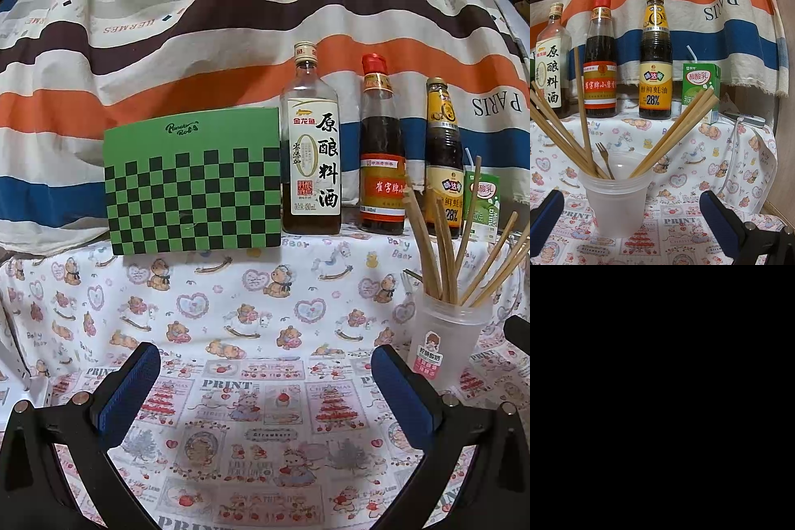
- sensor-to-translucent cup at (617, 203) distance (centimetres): 16.2
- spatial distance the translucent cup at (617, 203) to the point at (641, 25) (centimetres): 29.9
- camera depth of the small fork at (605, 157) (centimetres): 22.1
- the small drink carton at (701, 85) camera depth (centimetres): 27.4
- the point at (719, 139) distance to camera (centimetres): 28.8
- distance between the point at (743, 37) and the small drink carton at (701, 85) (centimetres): 12.1
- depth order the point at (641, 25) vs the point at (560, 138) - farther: point at (641, 25)
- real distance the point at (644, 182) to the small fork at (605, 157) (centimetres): 8.1
